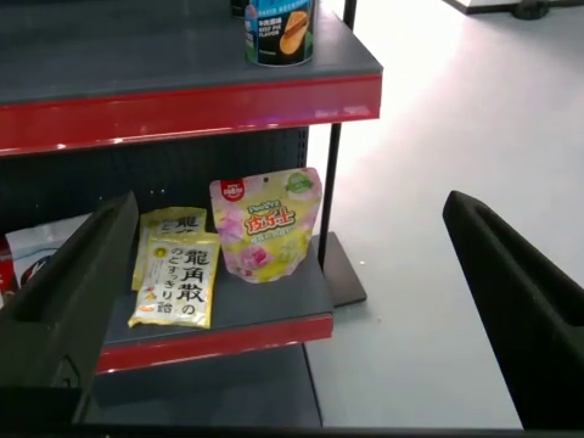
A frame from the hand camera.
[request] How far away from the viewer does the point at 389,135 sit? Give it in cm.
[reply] approximately 192.0 cm
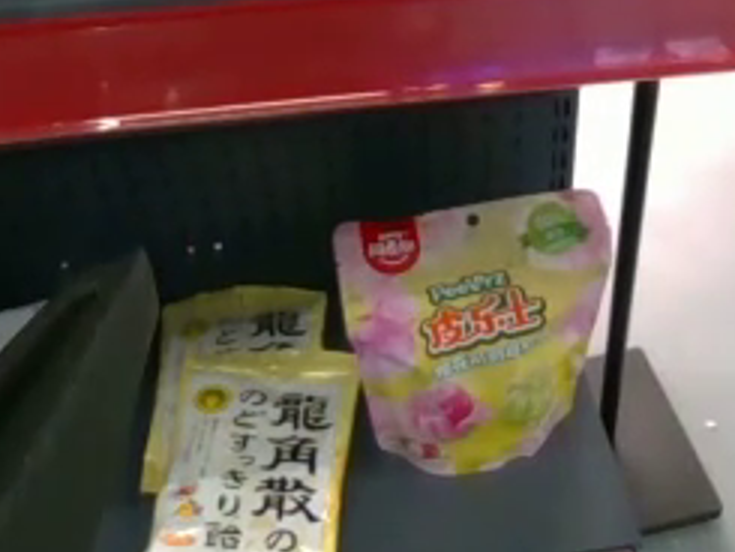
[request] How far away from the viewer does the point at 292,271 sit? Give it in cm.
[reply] approximately 86.1 cm
